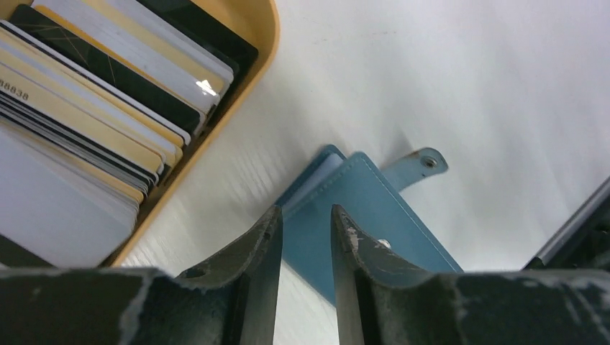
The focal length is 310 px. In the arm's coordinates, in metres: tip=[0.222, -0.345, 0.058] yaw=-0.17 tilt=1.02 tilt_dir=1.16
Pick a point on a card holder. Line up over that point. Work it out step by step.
Card holder: pixel (339, 181)
Going straight down, the gripper lands at: (291, 211)
Error right in the image ≈ 0.023 m
Error up in the image ≈ 0.015 m
Image right, in the arm's axes = (cos(yaw), sin(yaw)) = (cos(-0.17), sin(-0.17)) = (0.986, -0.169)
Image up, in the arm's axes = (-sin(yaw), cos(yaw)) = (0.169, 0.986)
Move = error right × image right + error up × image up = 0.023 × (0.986, -0.169) + 0.015 × (0.169, 0.986) = (0.025, 0.011) m
Goal = tip + move = (0.222, -0.345) + (0.025, 0.011) = (0.247, -0.334) m
Length of the move = √(0.025² + 0.011²) = 0.027 m
Lined up already (within 0.02 m)? 0.027 ≥ 0.02, so no
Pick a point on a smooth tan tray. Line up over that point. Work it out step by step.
Smooth tan tray: pixel (248, 17)
Going straight down, the gripper lands at: (291, 211)
Error right in the image ≈ -0.024 m
Error up in the image ≈ 0.111 m
Image right, in the arm's axes = (cos(yaw), sin(yaw)) = (cos(-0.17), sin(-0.17)) = (0.986, -0.169)
Image up, in the arm's axes = (-sin(yaw), cos(yaw)) = (0.169, 0.986)
Move = error right × image right + error up × image up = -0.024 × (0.986, -0.169) + 0.111 × (0.169, 0.986) = (-0.005, 0.114) m
Goal = tip + move = (0.222, -0.345) + (-0.005, 0.114) = (0.217, -0.231) m
Length of the move = √((-0.005)² + 0.114²) = 0.114 m
Lined up already (within 0.02 m)? 0.114 ≥ 0.02, so no
